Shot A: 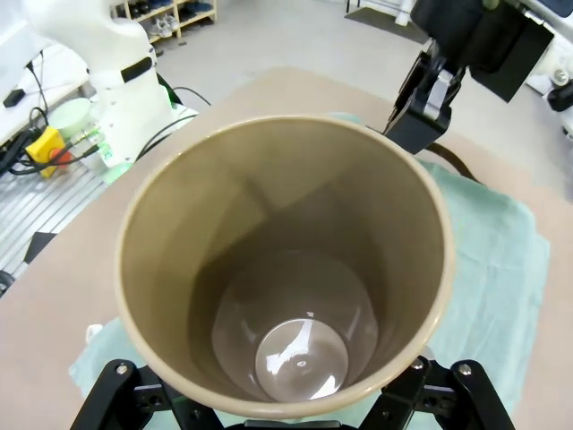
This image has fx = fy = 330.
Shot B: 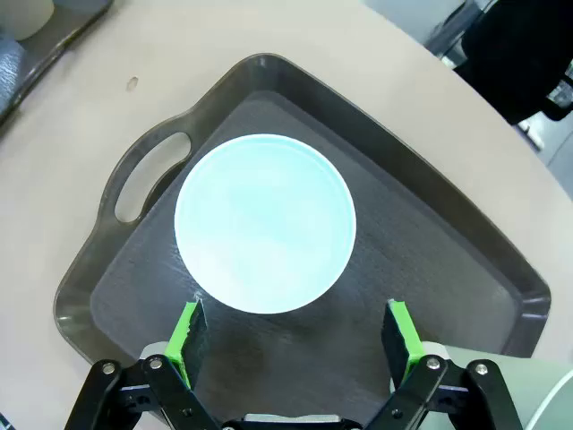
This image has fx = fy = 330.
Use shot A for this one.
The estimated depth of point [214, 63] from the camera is 2210 mm.
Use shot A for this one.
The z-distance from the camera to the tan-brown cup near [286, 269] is 159 mm.
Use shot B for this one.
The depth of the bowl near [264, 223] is 195 mm.
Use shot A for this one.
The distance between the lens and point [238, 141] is 112 mm.
